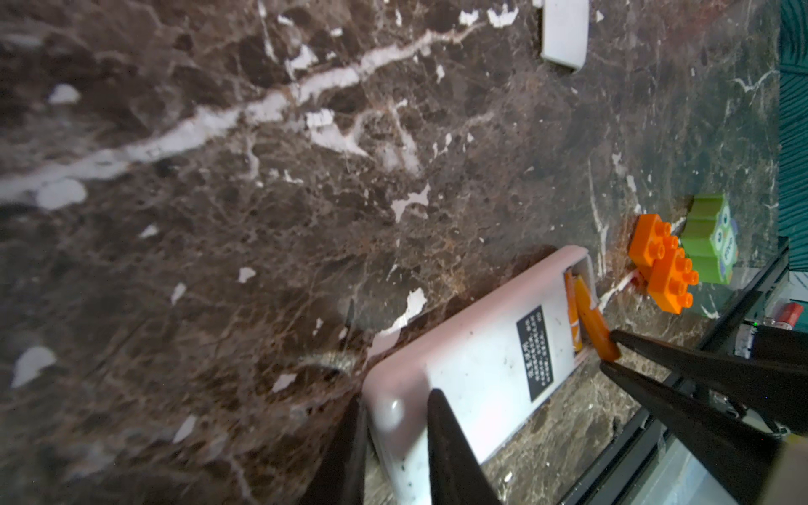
- Looking at this image, is the gripper to the left of the orange brick at pixel 674,274? Write 1 for yes and 0 for no.
- 1
- would sliding the gripper to the right take it further from the green toy? Write 1 for yes and 0 for no.
- 0
- Would a 4 centimeters forward shift leave the gripper's fingertips short of the orange brick at pixel 674,274? Write 1 for yes and 0 for no.
- 1
